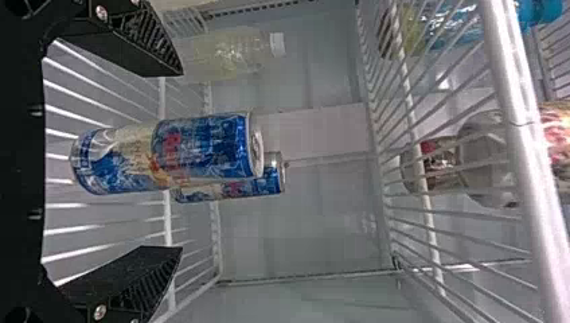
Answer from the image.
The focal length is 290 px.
> At what distance from the camera does point (x=379, y=230) appear? Tell me briefly.
The distance between the lens and point (x=379, y=230) is 48.2 cm.
> Can you tell me whether point (x=321, y=298) or point (x=324, y=89) is closer to the camera? Tell me briefly.
Weighing point (x=321, y=298) against point (x=324, y=89) for camera distance, the nearer is point (x=321, y=298).
> Can you measure point (x=379, y=230) to point (x=321, y=298)? Tell me briefly.
distance from point (x=379, y=230) to point (x=321, y=298) is roughly 17.5 cm
> Need to know the nearer one: point (x=468, y=38) or point (x=488, y=77). Tell me briefly.
Between point (x=468, y=38) and point (x=488, y=77), the one more in the foreground is point (x=468, y=38).
